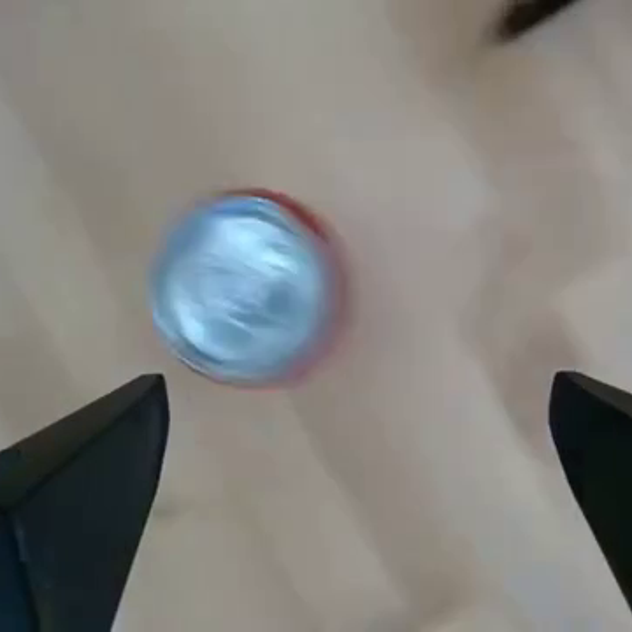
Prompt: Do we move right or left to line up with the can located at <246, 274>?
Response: left

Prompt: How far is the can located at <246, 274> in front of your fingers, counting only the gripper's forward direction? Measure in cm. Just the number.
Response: 6.4

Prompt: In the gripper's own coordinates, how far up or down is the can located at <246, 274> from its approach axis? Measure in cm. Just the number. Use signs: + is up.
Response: 0.8

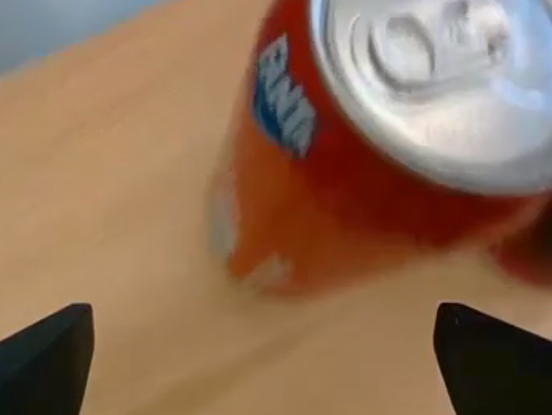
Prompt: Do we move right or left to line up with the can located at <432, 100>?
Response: right

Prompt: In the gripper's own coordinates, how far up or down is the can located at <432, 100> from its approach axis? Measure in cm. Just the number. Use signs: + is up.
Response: 4.7

